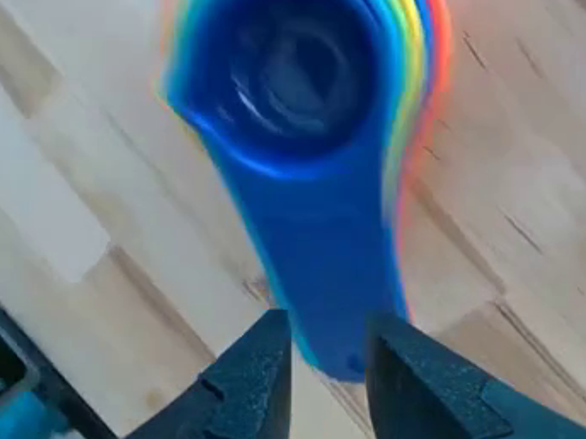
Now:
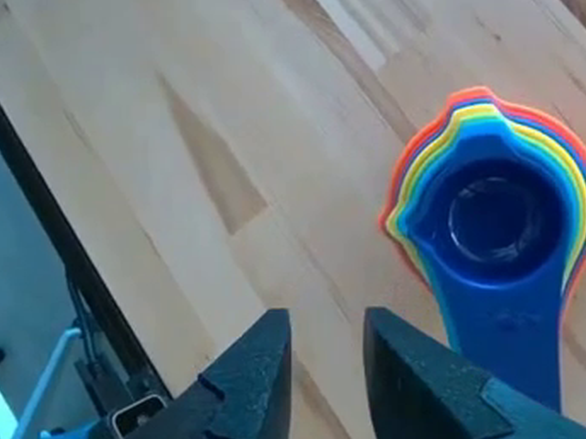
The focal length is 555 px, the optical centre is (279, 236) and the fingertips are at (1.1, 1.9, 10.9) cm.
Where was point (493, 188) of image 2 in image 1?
[283, 23]
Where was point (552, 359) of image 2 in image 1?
[380, 262]
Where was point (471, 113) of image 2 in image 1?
out of view
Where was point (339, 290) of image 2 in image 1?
[165, 175]
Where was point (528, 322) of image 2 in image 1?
[347, 214]
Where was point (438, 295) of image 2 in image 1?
[231, 188]
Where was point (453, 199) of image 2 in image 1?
[236, 47]
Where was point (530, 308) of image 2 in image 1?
[347, 196]
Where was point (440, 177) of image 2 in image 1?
[208, 17]
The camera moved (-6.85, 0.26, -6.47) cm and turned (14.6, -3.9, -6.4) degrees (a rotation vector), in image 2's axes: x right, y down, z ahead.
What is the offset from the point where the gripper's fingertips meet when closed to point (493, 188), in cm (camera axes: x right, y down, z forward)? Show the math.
Match in image 1: (283, 23)
Lens distortion: small
With the camera's turn undone = (283, 23) rotated by (-14.6, 3.9, 6.4) degrees = (334, 177)
Parallax in x = 334 − 493 = -159 px
Pixels from centre = 334 − 279 = 55 px
Depth = (focal length × move right − pixels from centre × move ahead) / parallax = (555 × (-6.85) − 55 × (-6.47)) / (-159) = (-3801.75 − (-355.85)) / (-159) = -3445.9 / (-159) = 21.7 cm
Right of the camera = (x − centre x) × depth / focal length = (493 − 279) × 21.7 / 555 = 8.4 cm
Down from the camera = (y − centre y) × depth / focal length = (188 − 236) × 21.7 / 555 = -1.9 cm
From the fingertips = (right, down, depth) − fingertips = (8.4, -1.9, 21.7) − (1.1, 1.9, 10.9) = (7.3, -3.8, 10.8) cm
Between the fingers? no
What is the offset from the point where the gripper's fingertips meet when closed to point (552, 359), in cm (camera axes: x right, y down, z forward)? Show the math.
Match in image 1: (380, 262)
Lens distortion: small
With the camera's turn undone = (380, 262) rotated by (-14.6, 3.9, 6.4) degrees = (414, 424)
Parallax in x = 414 − 552 = -138 px
Pixels from centre = 414 − 279 = 135 px
Depth = (focal length × move right − pixels from centre × move ahead) / parallax = (555 × (-6.85) − 135 × (-6.47)) / (-138) = (-3801.75 − (-873.45)) / (-138) = -2928.3 / (-138) = 21.2 cm
Right of the camera = (x − centre x) × depth / focal length = (552 − 279) × 21.2 / 555 = 10.4 cm
Down from the camera = (y − centre y) × depth / focal length = (359 − 236) × 21.2 / 555 = 4.7 cm
From the fingertips = (right, down, depth) − fingertips = (10.4, 4.7, 21.2) − (1.1, 1.9, 10.9) = (9.3, 2.8, 10.3) cm
Between the fingers? no
